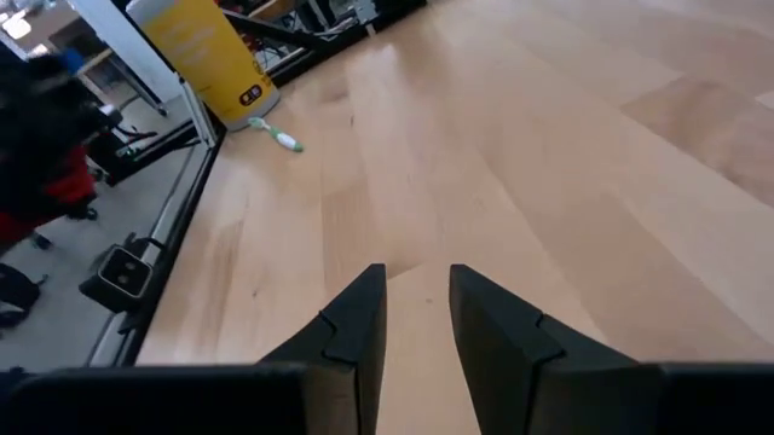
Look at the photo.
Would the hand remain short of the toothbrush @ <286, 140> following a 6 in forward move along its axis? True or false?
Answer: true
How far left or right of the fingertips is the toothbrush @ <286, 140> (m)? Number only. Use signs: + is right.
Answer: -0.134
